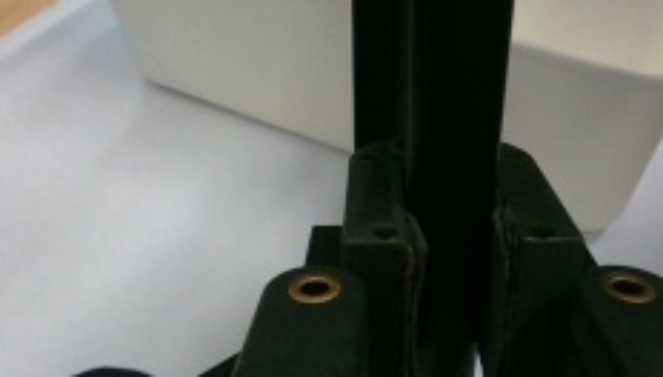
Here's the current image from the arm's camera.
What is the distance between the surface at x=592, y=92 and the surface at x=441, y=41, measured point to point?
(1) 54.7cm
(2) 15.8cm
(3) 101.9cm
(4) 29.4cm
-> (2) 15.8cm
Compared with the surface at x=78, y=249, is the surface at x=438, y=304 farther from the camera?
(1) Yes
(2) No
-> (2) No
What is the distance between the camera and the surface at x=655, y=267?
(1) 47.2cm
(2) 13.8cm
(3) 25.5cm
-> (3) 25.5cm
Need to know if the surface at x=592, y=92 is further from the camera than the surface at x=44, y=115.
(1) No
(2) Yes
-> (1) No
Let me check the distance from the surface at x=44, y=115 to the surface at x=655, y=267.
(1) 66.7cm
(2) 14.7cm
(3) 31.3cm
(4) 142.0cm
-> (3) 31.3cm
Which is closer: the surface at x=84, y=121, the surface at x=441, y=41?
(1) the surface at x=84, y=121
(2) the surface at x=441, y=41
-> (2) the surface at x=441, y=41
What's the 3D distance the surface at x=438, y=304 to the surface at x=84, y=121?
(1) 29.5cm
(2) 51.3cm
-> (1) 29.5cm
